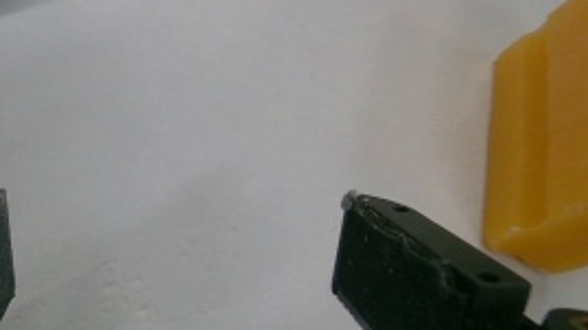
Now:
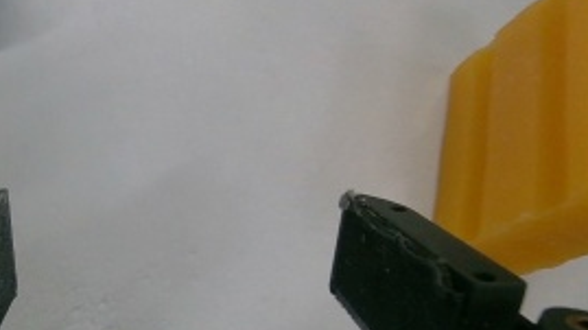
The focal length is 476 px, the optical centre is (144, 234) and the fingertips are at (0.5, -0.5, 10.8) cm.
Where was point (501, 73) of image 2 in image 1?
[558, 55]
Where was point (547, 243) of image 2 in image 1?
out of view
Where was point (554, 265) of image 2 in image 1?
out of view
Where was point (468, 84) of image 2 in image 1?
[517, 69]
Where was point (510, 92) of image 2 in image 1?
[578, 70]
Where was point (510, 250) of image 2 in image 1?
[579, 236]
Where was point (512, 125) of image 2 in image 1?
[585, 103]
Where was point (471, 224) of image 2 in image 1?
[532, 209]
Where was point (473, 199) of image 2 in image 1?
[533, 184]
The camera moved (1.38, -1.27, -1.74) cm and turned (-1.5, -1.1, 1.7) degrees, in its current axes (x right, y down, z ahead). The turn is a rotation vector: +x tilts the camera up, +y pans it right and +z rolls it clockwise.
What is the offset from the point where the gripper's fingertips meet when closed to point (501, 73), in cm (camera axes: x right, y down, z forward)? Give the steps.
Match in image 1: (558, 55)
Lens distortion: small
Corrected for the turn = (558, 55) rotated by (1.5, 1.1, -1.7) degrees = (573, 25)
Shift in x = 573 - 501 = 72 px
Pixels from centre = 573 - 144 = 429 px
Depth = (focal length * move right - pixels from centre * move ahead) / shift = (476 * 1.38 - 429 * (-1.74)) / 72 = (656.88 - (-746.46)) / 72 = 1403.34 / 72 = 19.5 cm
Right of the camera ~ 14.8 cm
Down from the camera ~ -6.6 cm
From the fingertips = (right, down, depth) - fingertips = (14.8, -6.6, 19.5) - (0.5, -0.5, 10.8) = (14.3, -6.1, 8.7) cm
If I closed now, would that point be between the fingertips? no
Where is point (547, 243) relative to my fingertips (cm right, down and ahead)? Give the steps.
Match in image 1: out of view, so can't triangulate
Depth ~ 15.3 cm
Right of the camera = (x - centre x) * depth / focal length = (547 - 144) * 15.3 / 476 = 13.0 cm
Down from the camera = (y - centre y) * depth / focal length = (243 - 234) * 15.3 / 476 = 0.3 cm
From the fingertips = (right, down, depth) - fingertips = (13.0, 0.3, 15.3) - (0.5, -0.5, 10.8) = (12.5, 0.8, 4.5) cm
If I closed now, would that point be between the fingertips? no
